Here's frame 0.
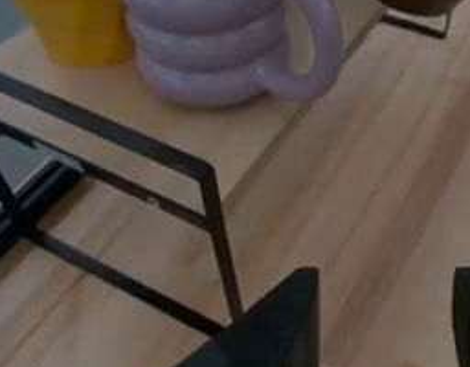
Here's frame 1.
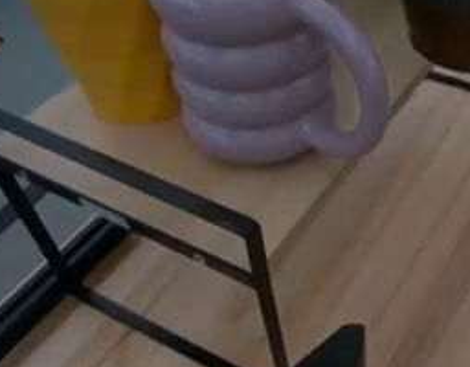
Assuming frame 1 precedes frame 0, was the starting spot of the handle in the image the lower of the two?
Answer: yes
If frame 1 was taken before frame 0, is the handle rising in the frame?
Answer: yes
